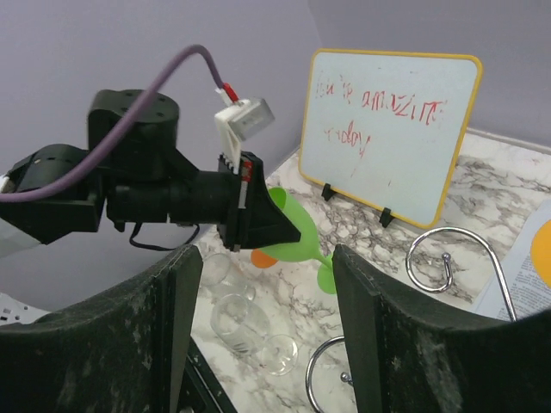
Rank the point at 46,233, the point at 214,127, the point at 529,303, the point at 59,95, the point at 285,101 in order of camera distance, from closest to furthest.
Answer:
the point at 46,233 < the point at 529,303 < the point at 59,95 < the point at 214,127 < the point at 285,101

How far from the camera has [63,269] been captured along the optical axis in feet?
2.349

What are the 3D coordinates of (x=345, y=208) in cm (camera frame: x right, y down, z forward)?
(14.3, -0.1, 71.8)

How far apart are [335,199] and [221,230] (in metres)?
0.420

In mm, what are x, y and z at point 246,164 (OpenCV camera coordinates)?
(-31, -44, 335)

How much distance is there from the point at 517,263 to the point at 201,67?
68.6 centimetres

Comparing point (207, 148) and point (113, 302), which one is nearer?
point (113, 302)

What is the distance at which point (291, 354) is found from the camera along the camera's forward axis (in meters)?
0.566

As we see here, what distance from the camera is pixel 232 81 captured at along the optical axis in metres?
0.770

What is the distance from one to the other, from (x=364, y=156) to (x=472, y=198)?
0.689 feet

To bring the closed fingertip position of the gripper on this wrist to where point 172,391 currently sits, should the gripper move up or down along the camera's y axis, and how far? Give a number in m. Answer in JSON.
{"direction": "down", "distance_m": 0.040}

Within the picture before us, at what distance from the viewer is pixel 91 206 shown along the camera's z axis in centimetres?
28.3

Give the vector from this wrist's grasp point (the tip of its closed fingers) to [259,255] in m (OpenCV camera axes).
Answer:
(-0.034, 0.080, 0.579)

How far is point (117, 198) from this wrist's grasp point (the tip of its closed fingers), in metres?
0.209

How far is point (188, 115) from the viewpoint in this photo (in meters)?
0.741

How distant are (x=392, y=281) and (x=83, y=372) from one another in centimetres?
7.8

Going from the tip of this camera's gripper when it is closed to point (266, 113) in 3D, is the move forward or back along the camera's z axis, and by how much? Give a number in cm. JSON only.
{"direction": "forward", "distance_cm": 17.6}

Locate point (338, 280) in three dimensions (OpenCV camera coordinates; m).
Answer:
(0.024, 0.028, 0.133)

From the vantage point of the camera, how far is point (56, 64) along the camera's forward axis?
563mm

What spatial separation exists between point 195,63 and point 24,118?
0.330m

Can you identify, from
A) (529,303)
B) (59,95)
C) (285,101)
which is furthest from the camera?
(285,101)

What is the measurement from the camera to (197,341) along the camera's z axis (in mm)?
657

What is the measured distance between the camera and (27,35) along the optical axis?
0.527 metres

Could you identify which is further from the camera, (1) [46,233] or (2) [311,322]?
(2) [311,322]

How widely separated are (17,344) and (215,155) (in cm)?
80.0

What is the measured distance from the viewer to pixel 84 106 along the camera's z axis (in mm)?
613

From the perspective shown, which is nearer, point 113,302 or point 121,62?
point 113,302
